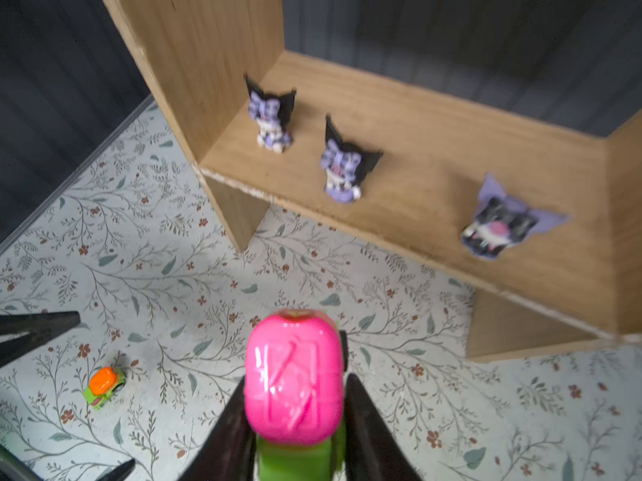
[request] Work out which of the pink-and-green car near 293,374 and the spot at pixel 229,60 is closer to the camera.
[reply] pink-and-green car near 293,374
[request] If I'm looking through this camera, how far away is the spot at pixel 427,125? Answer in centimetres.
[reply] 29.7
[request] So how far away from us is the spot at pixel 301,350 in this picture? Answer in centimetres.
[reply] 6.7
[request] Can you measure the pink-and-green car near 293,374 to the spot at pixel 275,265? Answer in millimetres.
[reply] 392
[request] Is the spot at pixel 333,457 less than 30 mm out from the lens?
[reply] No.
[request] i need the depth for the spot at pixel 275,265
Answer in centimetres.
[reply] 45.1
